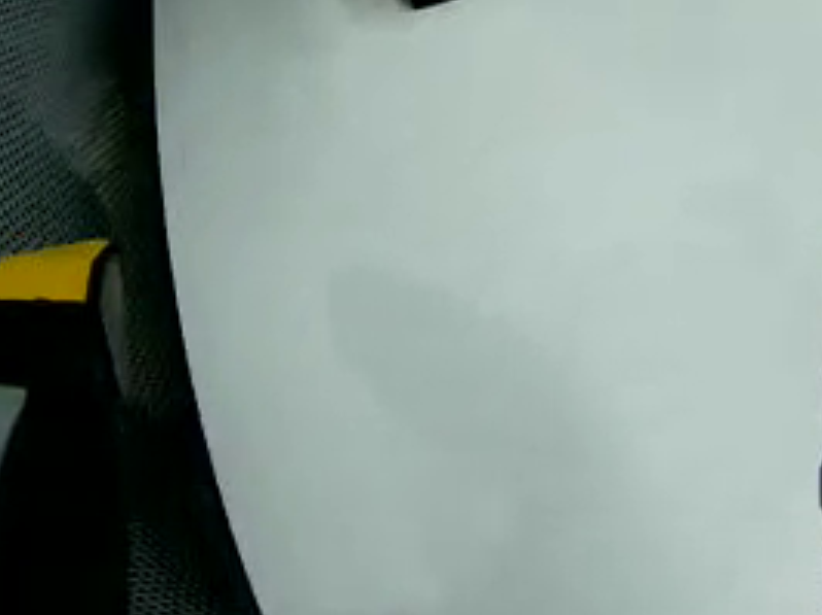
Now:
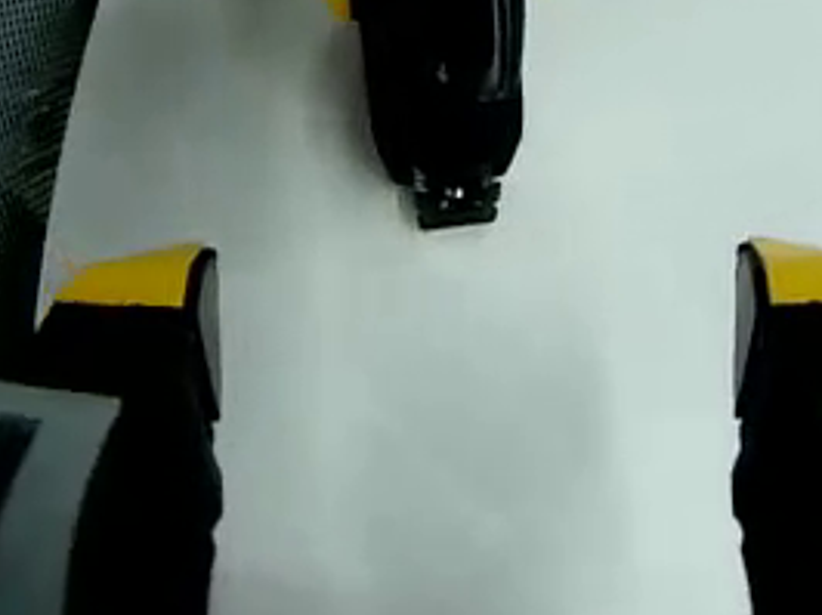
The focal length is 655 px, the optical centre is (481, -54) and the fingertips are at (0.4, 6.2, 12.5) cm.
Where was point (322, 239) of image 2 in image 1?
[343, 40]
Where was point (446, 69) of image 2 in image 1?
out of view
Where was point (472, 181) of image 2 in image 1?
out of view
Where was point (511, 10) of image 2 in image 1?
out of view
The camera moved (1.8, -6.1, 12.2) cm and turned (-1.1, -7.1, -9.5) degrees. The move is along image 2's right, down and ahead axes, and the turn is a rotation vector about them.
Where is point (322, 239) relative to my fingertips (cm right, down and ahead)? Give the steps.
Same point in image 1: (343, 40)
Lens distortion: too large to triangulate
Estimated depth ≈ 17.7 cm
Right of the camera ≈ -4.7 cm
Down from the camera ≈ 8.7 cm
Offset = (right, down, depth) - fingertips = (-4.7, 8.7, 17.7) - (0.4, 6.2, 12.5) = (-5.1, 2.5, 5.2) cm
Between the fingers? no
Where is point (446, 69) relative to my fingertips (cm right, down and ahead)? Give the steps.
Same point in image 1: out of view, so can't triangulate
Estimated depth ≈ 16.2 cm
Right of the camera = (x - centre x) · depth / focal length = (446 - 481) · 16.2 / 655 = -0.9 cm
Down from the camera = (y - centre y) · depth / focal length = (69 - (-54)) · 16.2 / 655 = 3.0 cm
Offset = (right, down, depth) - fingertips = (-0.9, 3.0, 16.2) - (0.4, 6.2, 12.5) = (-1.3, -3.2, 3.7) cm
Between the fingers? no
